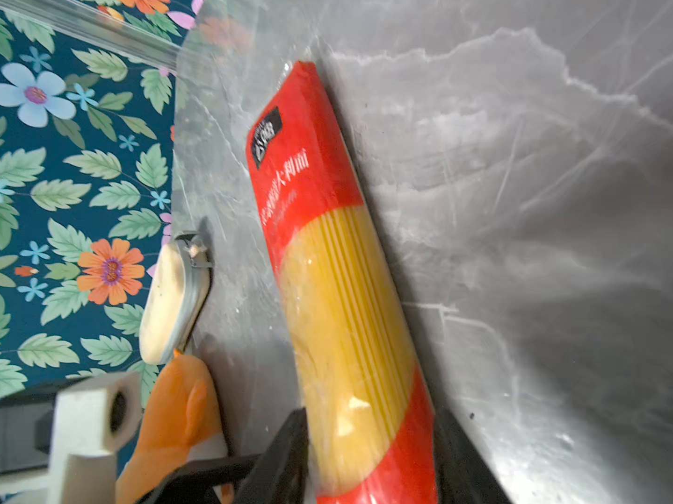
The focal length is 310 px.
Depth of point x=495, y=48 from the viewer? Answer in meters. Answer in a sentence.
The estimated depth of point x=495, y=48 from the camera is 0.117 m.

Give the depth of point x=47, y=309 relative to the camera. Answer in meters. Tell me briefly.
Measured from the camera, point x=47, y=309 is 0.530 m away.

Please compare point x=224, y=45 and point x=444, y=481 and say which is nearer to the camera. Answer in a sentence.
Between point x=224, y=45 and point x=444, y=481, the one that comes first in depth is point x=444, y=481.

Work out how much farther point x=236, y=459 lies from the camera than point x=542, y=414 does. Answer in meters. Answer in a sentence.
The depth of point x=236, y=459 minus the depth of point x=542, y=414 comes out to 0.115 m.

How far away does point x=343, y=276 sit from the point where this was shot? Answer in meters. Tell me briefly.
Point x=343, y=276 lies at roughly 0.140 m from the camera.

